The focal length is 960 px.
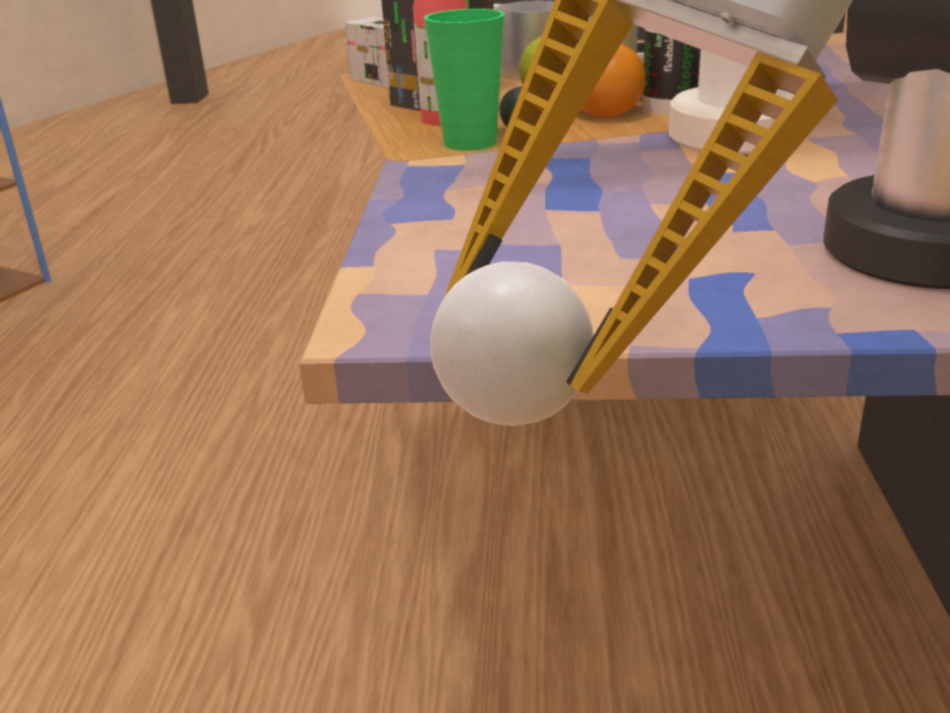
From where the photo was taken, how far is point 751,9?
0.287 metres

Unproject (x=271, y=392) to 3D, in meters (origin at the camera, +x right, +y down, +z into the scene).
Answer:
(-0.391, 0.069, 1.847)

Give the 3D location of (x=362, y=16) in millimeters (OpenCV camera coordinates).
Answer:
(-649, -1966, 5550)

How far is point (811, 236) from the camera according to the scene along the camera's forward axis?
66.5 cm

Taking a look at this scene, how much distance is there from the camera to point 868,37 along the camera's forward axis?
1.841 ft

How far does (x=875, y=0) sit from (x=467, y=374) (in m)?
0.392

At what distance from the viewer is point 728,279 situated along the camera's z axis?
608 millimetres

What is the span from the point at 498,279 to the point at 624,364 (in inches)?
9.03

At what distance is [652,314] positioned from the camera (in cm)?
30.9

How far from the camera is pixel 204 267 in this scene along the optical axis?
2410mm

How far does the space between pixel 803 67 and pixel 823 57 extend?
0.970 meters

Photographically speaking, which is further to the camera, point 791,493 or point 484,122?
point 791,493

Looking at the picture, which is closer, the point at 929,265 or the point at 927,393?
the point at 927,393

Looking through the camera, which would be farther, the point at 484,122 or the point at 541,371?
the point at 484,122

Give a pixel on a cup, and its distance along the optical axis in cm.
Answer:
[466,74], 84.0 cm

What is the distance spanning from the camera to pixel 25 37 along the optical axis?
3.716 m

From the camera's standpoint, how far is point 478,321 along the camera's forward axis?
1.014 feet

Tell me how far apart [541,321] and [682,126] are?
0.597m
